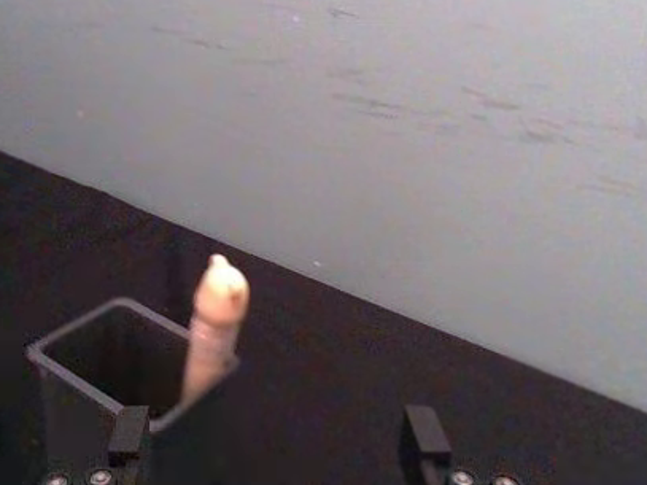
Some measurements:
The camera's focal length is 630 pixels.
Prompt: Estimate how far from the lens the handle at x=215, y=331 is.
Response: 8.4 in

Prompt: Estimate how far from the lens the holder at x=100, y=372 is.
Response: 10.1 in

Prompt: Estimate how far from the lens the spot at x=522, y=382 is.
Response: 18.0 in

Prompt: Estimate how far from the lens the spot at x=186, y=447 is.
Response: 8.8 in

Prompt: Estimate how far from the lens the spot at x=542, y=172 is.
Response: 17.2 in

